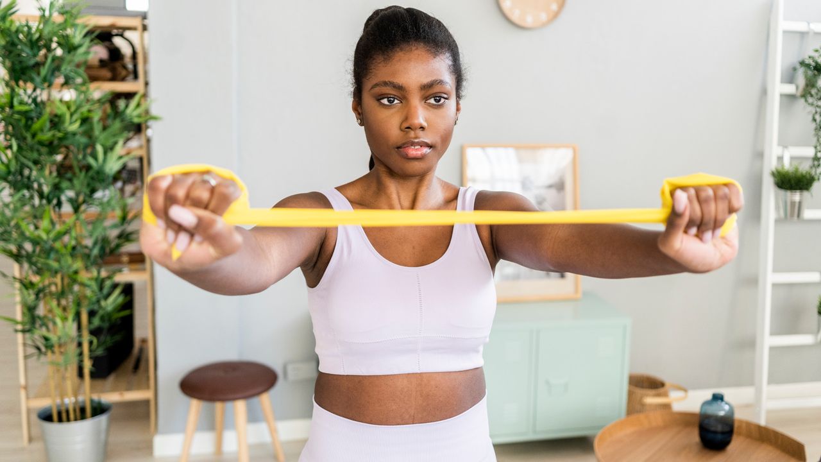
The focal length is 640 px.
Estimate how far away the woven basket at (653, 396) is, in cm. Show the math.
Edges: (627, 394), (687, 394)
Actual size ≈ 29.9 cm
Size in the image = 687 − 627 = 60 px
Distance = focal length × actual size / size in the image = 640 × 29.9 / 60 = 318.9 cm
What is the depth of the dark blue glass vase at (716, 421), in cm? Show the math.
Edges: (716, 392), (716, 450)
Actual size ≈ 19.7 cm
Size in the image = 450 − 392 = 58 px
Distance = focal length × actual size / size in the image = 640 × 19.7 / 58 = 217.4 cm
